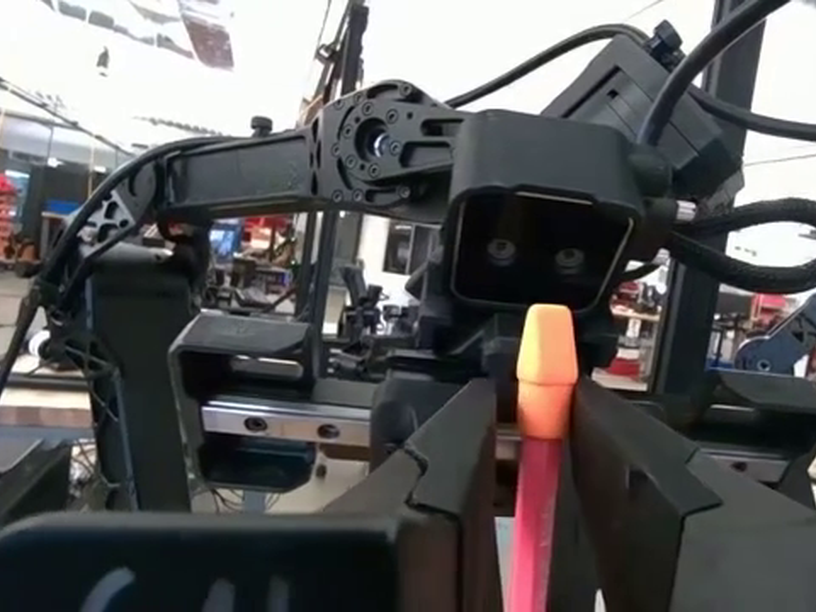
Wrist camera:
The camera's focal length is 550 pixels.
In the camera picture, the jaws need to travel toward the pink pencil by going up.
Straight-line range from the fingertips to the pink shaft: 10 mm.
